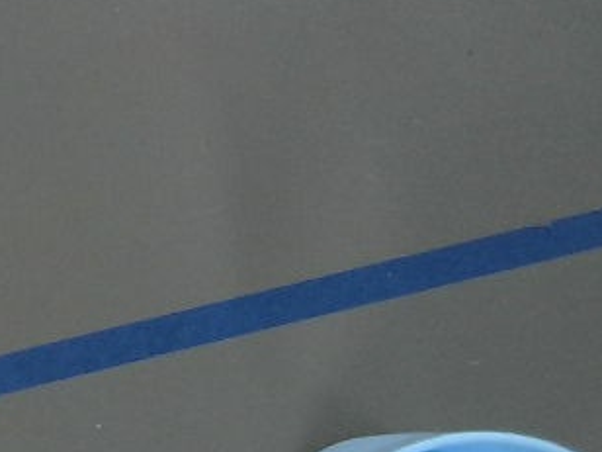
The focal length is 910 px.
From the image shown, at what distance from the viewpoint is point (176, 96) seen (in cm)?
24.5

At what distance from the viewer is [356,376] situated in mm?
247

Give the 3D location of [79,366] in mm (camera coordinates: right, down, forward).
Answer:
(-58, 37, 234)

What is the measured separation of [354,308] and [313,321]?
0.038ft

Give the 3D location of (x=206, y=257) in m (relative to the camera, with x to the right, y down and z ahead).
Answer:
(-0.025, 0.008, 0.242)

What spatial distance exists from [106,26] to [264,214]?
0.067 m

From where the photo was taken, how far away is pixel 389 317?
0.250 m

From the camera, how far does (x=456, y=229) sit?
255 millimetres

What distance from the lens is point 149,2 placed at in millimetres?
246

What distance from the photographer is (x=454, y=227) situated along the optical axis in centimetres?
25.5

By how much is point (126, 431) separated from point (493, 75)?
0.458 feet

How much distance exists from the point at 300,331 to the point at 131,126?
0.071 meters

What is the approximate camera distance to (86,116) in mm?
240

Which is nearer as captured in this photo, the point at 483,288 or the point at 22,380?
the point at 22,380

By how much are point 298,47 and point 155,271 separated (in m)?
0.073

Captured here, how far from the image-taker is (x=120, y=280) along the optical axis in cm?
23.8

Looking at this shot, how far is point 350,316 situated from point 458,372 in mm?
32

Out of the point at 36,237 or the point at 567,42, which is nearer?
the point at 36,237

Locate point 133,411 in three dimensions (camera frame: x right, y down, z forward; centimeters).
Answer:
(-4.4, 4.9, 23.6)

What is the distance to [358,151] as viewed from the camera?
252 mm
